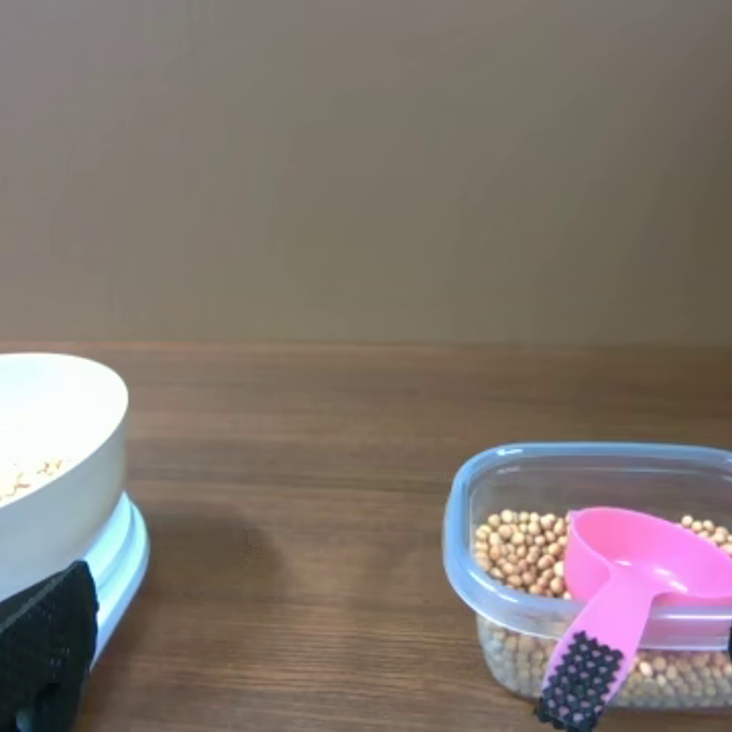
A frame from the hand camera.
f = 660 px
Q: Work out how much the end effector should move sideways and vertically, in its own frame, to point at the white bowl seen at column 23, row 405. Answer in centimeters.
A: 22.9 centimeters left / 10.8 centimeters down
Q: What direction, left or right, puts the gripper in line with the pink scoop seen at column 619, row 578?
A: Right
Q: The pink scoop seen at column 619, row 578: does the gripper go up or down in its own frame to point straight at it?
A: Down
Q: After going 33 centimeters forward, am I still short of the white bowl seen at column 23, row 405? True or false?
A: False
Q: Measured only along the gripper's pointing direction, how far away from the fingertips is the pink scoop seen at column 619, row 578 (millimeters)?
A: 123 millimeters
